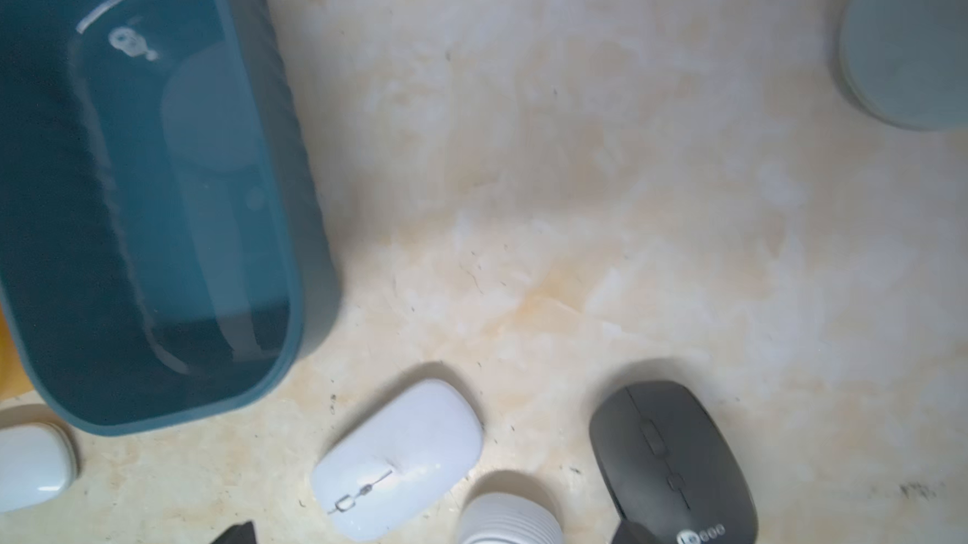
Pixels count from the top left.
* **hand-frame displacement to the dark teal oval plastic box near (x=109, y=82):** Left 7.9 inches, up 4.2 inches, forward 7.7 inches
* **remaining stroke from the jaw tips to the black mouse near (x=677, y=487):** 2.4 inches
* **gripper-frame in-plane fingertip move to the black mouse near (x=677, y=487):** Right 4.4 inches, down 2.2 inches
